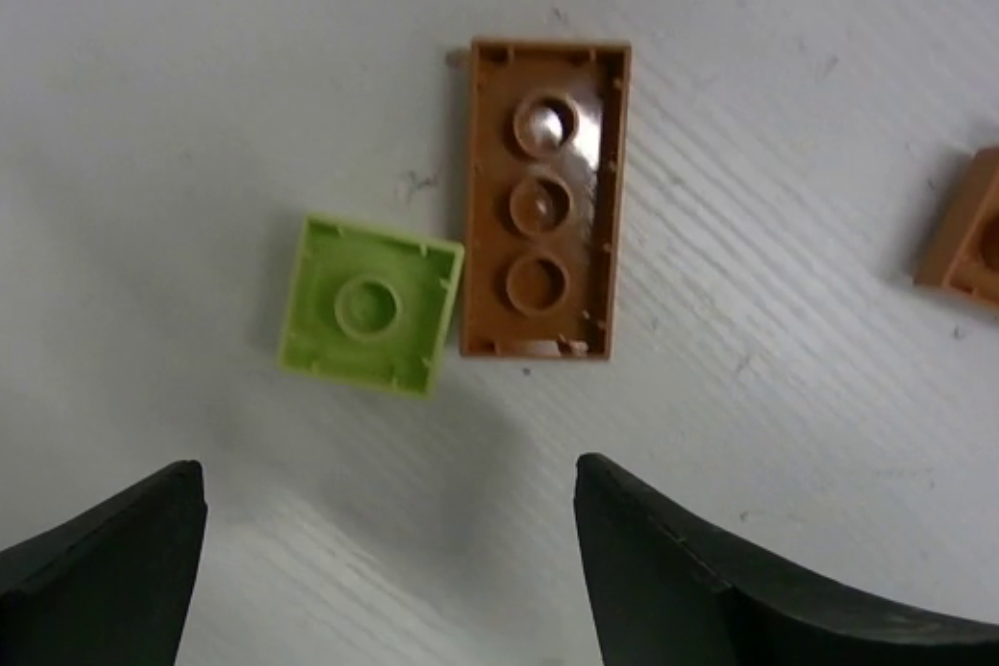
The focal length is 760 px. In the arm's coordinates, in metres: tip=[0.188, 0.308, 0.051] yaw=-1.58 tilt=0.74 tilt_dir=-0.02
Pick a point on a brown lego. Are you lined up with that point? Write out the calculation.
Brown lego: at (978, 249)
Spot straight below the gripper: (392, 441)
Error right in the picture ≈ 0.128 m
Error up in the picture ≈ 0.043 m
Picture right, in the arm's axes = (cos(yaw), sin(yaw)) = (cos(-1.58), sin(-1.58)) = (-0.009, -1.000)
Picture up, in the arm's axes = (-sin(yaw), cos(yaw)) = (1.000, -0.009)
Move = error right · picture right + error up · picture up = 0.128 · (-0.009, -1.000) + 0.043 · (1.000, -0.009) = (0.042, -0.128) m
Target = tip + move = (0.188, 0.308) + (0.042, -0.128) = (0.230, 0.180) m
Length of the move = √(0.042² + (-0.128)²) = 0.135 m
Lined up (within 0.02 m)? 0.135 ≥ 0.02, so no
